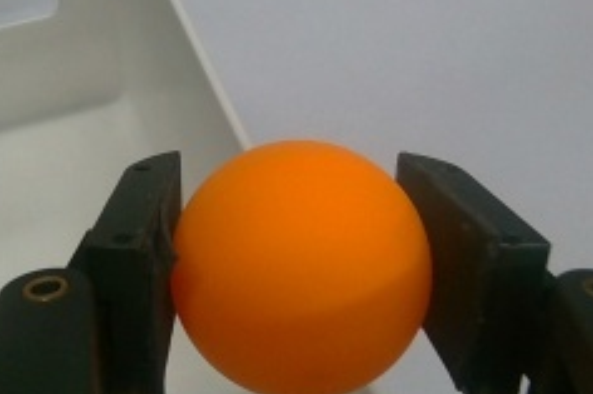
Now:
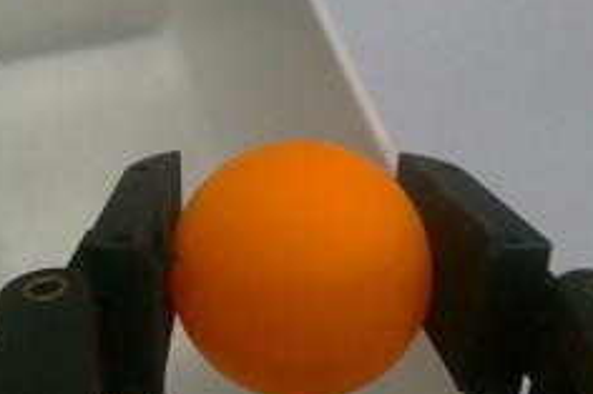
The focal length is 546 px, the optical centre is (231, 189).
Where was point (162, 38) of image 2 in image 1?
[120, 104]
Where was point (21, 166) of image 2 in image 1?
[7, 218]
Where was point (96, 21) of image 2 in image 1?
[64, 95]
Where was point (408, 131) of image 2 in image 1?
hidden
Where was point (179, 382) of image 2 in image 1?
hidden
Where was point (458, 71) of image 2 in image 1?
[376, 112]
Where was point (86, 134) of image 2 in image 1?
[61, 188]
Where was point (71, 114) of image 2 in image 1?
[47, 172]
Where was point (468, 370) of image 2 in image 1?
on the gripper
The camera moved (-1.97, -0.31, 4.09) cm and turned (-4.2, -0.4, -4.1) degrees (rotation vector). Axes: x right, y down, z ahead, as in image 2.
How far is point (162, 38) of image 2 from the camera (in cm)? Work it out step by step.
Same point in image 1: (120, 104)
Lens distortion: small
Without the rotation = (120, 104) rotated by (4.2, 0.4, 4.1) degrees = (130, 55)
Parallax in x = 130 - 162 = -32 px
Pixels from centre = 130 - 231 = -101 px
Depth = (focal length * move right - pixels from centre * move ahead) / parallax = (546 * (-1.97) - (-101) * 4.09) / (-32) = (-1075.62 - (-413.09)) / (-32) = -662.53 / (-32) = 20.7 cm
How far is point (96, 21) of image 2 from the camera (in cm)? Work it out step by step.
Same point in image 1: (64, 95)
Lens distortion: small
Without the rotation = (64, 95) rotated by (4.2, 0.4, 4.1) degrees = (74, 42)
Parallax in x = 74 - 96 = -22 px
Pixels from centre = 74 - 231 = -157 px
Depth = (focal length * move right - pixels from centre * move ahead) / parallax = (546 * (-1.97) - (-157) * 4.09) / (-22) = (-1075.62 - (-642.13)) / (-22) = -433.49 / (-22) = 19.7 cm
